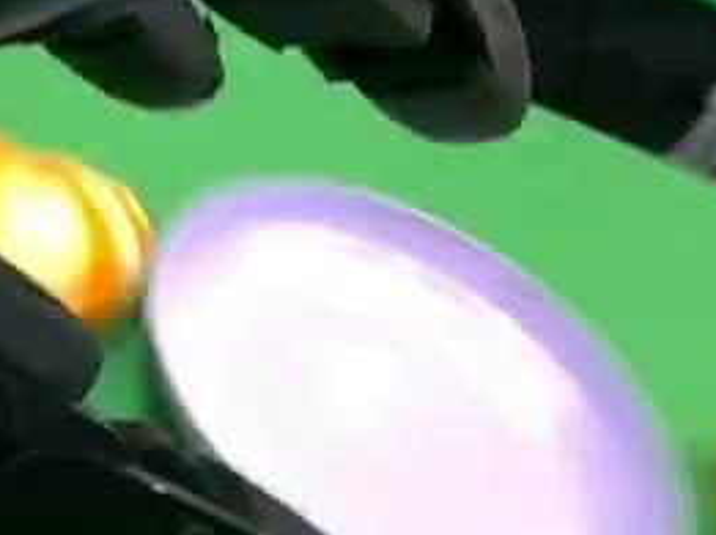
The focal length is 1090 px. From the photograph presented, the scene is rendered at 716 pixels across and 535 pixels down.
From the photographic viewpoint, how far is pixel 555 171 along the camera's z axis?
61.1 centimetres

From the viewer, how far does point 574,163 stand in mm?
636

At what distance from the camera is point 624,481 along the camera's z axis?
38.5cm

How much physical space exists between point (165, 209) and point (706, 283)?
310 mm

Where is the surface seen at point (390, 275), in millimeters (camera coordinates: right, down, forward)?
(13, 3, 432)

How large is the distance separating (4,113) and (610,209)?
1.102 feet

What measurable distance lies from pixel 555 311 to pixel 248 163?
14.4 cm

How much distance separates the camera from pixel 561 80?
3.382ft

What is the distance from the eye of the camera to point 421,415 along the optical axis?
378mm

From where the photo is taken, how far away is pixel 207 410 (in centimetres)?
33.0

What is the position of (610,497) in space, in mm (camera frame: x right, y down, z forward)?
(87, 80, 379)

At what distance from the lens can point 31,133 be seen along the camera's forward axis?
41.0 cm

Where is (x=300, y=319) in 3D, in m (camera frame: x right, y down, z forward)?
(-0.021, 0.018, 0.388)

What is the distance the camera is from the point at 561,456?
0.393 metres

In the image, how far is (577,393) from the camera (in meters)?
0.418
